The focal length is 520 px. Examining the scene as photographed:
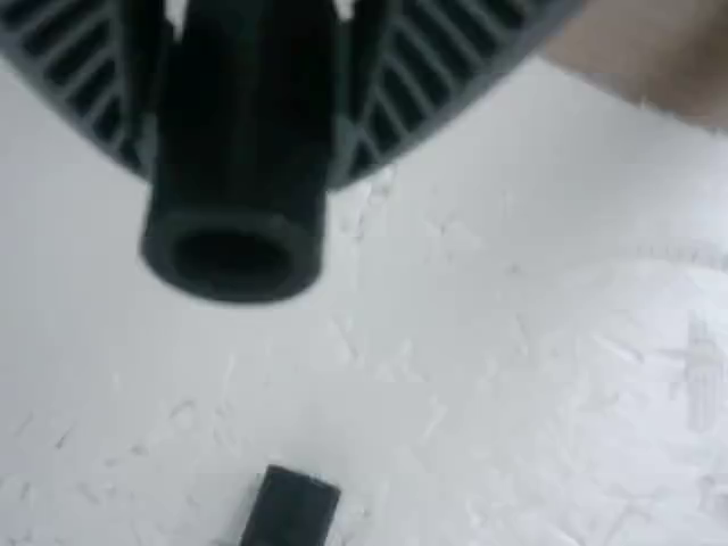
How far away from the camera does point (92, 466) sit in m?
0.275

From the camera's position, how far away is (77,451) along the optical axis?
274 millimetres

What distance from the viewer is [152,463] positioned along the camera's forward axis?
0.274m

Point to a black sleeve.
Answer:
(236, 193)
